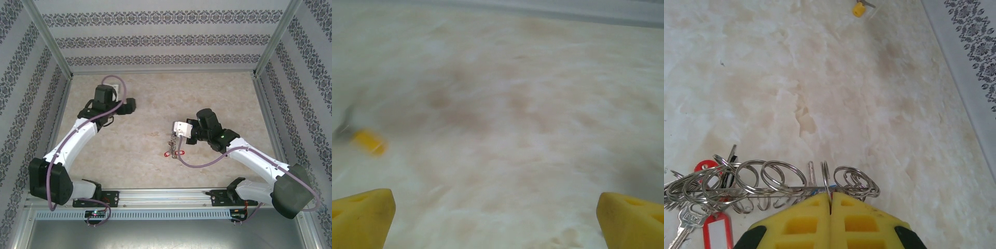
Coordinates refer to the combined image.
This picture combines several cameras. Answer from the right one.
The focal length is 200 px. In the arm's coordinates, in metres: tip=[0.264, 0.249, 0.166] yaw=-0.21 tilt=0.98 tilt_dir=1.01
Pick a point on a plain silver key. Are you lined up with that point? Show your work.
Plain silver key: pixel (683, 222)
Where the gripper would land if lowered straight down: (763, 214)
Gap right in the picture: about -0.071 m
Gap up in the picture: about -0.008 m
Picture right, in the arm's axes = (cos(yaw), sin(yaw)) = (cos(-0.21), sin(-0.21)) = (0.978, -0.208)
Picture up, in the arm's axes = (-sin(yaw), cos(yaw)) = (0.208, 0.978)
Move = gap right * picture right + gap up * picture up = -0.071 * (0.978, -0.208) + (-0.008) * (0.208, 0.978) = (-0.071, 0.007) m
New position = tip + move = (0.264, 0.249) + (-0.071, 0.007) = (0.193, 0.256) m
Distance to move = sqrt((-0.071)^2 + 0.007^2) = 0.071 m
Lined up (within 0.02 m)? 0.071 >= 0.02, so no
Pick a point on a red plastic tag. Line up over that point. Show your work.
Red plastic tag: pixel (716, 231)
Where the gripper would land if lowered straight down: (763, 214)
Gap right in the picture: about -0.043 m
Gap up in the picture: about -0.016 m
Picture right, in the arm's axes = (cos(yaw), sin(yaw)) = (cos(-0.21), sin(-0.21)) = (0.978, -0.208)
Picture up, in the arm's axes = (-sin(yaw), cos(yaw)) = (0.208, 0.978)
Move = gap right * picture right + gap up * picture up = -0.043 * (0.978, -0.208) + (-0.016) * (0.208, 0.978) = (-0.045, -0.007) m
New position = tip + move = (0.264, 0.249) + (-0.045, -0.007) = (0.219, 0.242) m
Distance to move = sqrt((-0.045)^2 + (-0.007)^2) = 0.046 m
Lined up before moving (within 0.02 m)? 0.046 >= 0.02, so no
